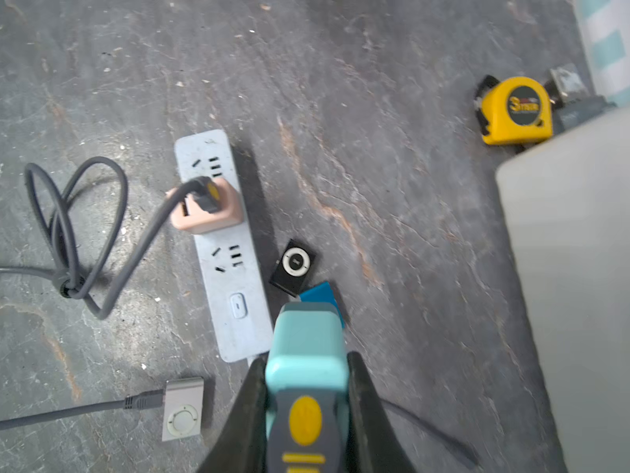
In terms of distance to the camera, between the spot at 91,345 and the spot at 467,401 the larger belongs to the spot at 467,401.
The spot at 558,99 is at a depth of 268 mm.
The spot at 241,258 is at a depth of 211 mm.
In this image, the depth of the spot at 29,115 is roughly 220 mm.
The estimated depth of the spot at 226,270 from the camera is 208 mm.
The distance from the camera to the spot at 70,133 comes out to 224 mm.
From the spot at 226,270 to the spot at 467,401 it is 243 mm.
